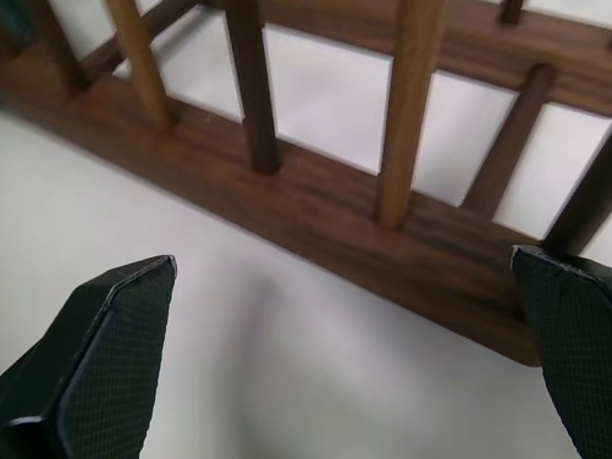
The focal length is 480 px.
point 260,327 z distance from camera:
0.137 m
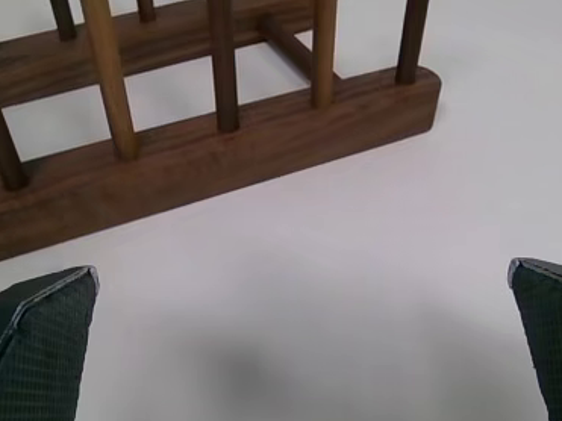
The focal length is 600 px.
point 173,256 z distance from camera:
0.195 m
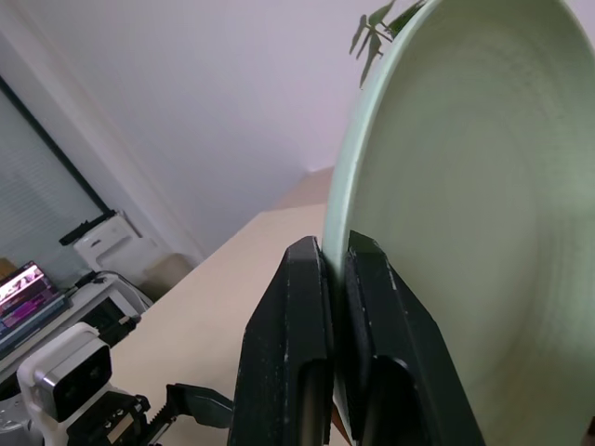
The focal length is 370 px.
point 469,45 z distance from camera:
0.127 m
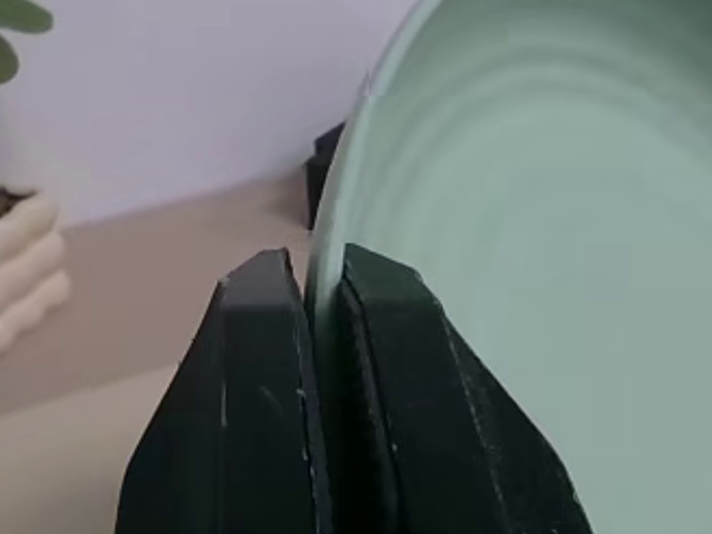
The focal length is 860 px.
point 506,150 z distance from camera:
0.149 m
